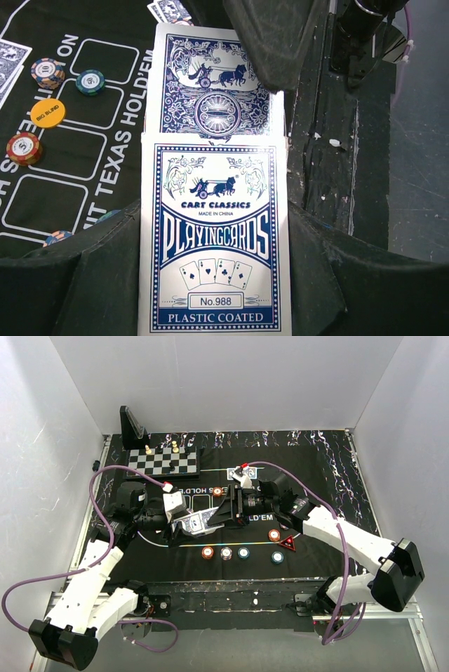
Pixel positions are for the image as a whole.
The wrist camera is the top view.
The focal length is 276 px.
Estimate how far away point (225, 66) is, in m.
0.135
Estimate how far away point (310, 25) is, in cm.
10.3
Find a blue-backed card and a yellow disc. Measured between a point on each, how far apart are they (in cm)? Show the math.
Blue-backed card: at (211, 91), depth ≈ 13.2 cm
Yellow disc: at (48, 113), depth ≈ 39.3 cm
Offset across the image ≈ 24.8 cm
Depth offset = 39.3 - 13.2 = 26.1 cm
Straight-line distance = √(offset across the image² + depth offset²) = √(24.8² + 26.1²) = 36.0 cm
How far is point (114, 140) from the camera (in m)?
0.390
